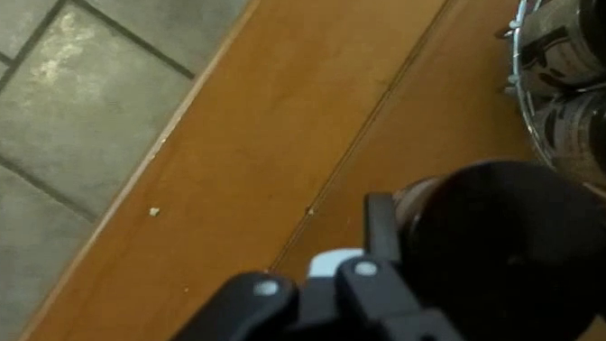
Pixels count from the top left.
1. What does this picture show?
A gripper reaches toward a dark round object on an orange-brown wooden surface, with a wire rack of containers to one side and grey tiles on the other.
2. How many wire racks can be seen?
Just one
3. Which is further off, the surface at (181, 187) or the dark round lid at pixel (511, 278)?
surface at (181, 187)
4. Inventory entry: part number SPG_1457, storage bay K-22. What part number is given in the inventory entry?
SPG_1457
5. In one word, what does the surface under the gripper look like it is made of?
Wood
